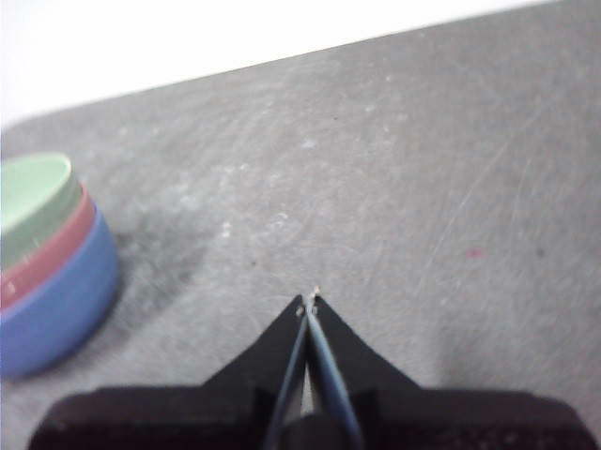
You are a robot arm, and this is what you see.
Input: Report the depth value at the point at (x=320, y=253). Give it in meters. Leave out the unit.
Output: 0.317
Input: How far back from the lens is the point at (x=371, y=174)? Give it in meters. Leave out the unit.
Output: 0.380
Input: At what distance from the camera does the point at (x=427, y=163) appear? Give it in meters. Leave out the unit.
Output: 0.368
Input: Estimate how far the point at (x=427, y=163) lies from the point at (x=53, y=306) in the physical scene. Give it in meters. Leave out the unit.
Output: 0.301
